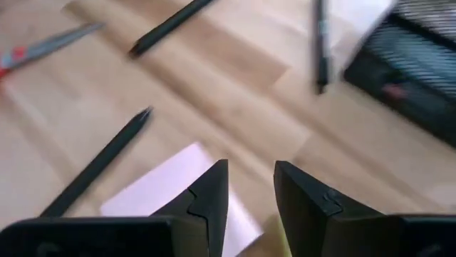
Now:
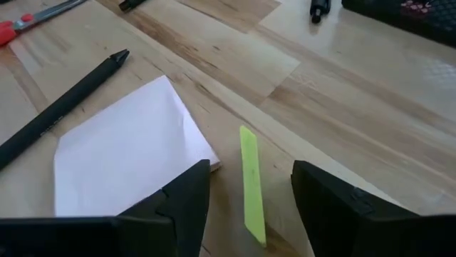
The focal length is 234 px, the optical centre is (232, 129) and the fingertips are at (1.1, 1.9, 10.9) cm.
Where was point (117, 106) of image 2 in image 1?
[152, 176]
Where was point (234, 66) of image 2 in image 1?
[255, 132]
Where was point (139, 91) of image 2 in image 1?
[173, 160]
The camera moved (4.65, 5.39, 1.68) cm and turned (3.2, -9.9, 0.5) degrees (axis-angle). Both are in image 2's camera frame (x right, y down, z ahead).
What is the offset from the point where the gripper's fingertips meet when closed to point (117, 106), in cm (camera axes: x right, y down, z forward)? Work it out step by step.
Same point in image 1: (152, 176)
Lens distortion: small
With the camera's turn undone = (152, 176) rotated by (-3.2, 9.9, -0.5) degrees = (195, 188)
Shift in y = 188 − 106 = 82 px
Pixels from centre = 188 − 129 = 59 px
Depth = (focal length × move down − pixels from centre × move ahead) ÷ shift = (234 × 5.39 − 59 × 1.68) ÷ 82 = (1261.26 − 99.12) ÷ 82 = 1162.14 ÷ 82 = 14.2 cm
Right of the camera = (x − centre x) × depth ÷ focal length = (117 − 232) × 14.2 ÷ 234 = -7.0 cm
Down from the camera = (y − centre y) × depth ÷ focal length = (106 − 129) × 14.2 ÷ 234 = -1.4 cm
Offset = (right, down, depth) − fingertips = (-7.0, -1.4, 14.2) − (1.1, 1.9, 10.9) = (-8.1, -3.3, 3.3) cm
Between the fingers? no
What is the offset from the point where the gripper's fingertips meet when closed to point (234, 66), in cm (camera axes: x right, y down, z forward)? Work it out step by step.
Same point in image 1: (255, 132)
Lens distortion: small
With the camera's turn undone = (255, 132) rotated by (-3.2, 9.9, -0.5) degrees = (297, 145)
Shift in y = 145 − 66 = 79 px
Pixels from centre = 145 − 129 = 16 px
Depth = (focal length × move down − pixels from centre × move ahead) ÷ shift = (234 × 5.39 − 16 × 1.68) ÷ 79 = (1261.26 − 26.88) ÷ 79 = 1234.38 ÷ 79 = 15.6 cm
Right of the camera = (x − centre x) × depth ÷ focal length = (234 − 232) × 15.6 ÷ 234 = 0.1 cm
Down from the camera = (y − centre y) × depth ÷ focal length = (66 − 129) × 15.6 ÷ 234 = -4.2 cm
Offset = (right, down, depth) − fingertips = (0.1, -4.2, 15.6) − (1.1, 1.9, 10.9) = (-1.0, -6.1, 4.7) cm
Between the fingers? no
